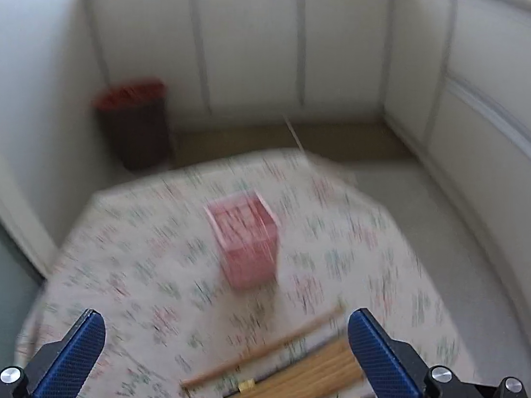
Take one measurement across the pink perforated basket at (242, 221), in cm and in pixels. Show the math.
Actual size ≈ 7.2 cm
Edge pixels: (218, 247), (278, 231)
Apparent size = √((278 − 218)² + (247 − 231)²) = 62 px
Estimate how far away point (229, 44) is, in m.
0.992
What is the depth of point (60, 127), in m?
0.727
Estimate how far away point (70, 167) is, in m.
0.790
